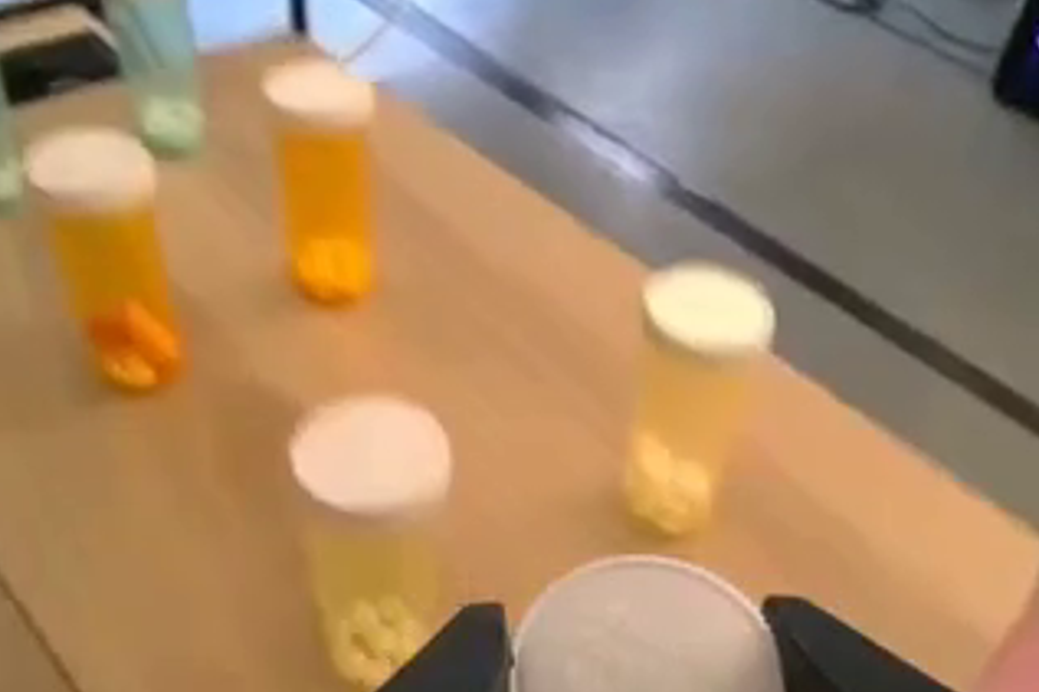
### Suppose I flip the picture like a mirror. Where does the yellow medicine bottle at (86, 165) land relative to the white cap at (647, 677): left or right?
Right

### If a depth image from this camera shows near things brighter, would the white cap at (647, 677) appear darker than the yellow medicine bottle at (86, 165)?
No

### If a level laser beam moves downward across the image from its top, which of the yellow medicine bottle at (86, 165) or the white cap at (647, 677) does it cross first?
The yellow medicine bottle

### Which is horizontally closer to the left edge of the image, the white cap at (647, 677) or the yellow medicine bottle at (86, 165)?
The yellow medicine bottle

